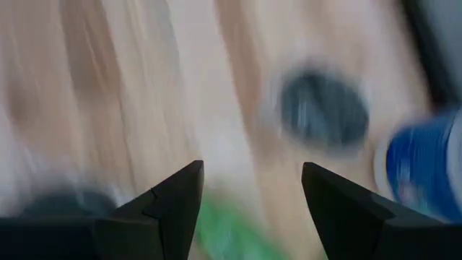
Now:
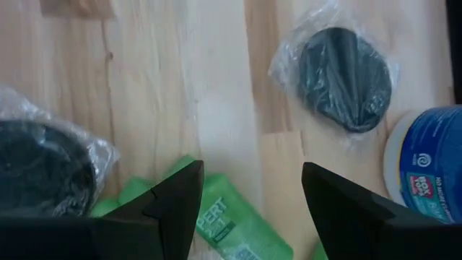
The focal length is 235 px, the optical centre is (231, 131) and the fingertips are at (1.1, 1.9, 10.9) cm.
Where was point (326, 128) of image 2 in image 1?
[315, 151]
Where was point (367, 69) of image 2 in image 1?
[340, 99]
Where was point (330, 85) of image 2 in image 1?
[311, 114]
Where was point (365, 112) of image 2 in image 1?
[346, 128]
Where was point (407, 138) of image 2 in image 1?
[388, 156]
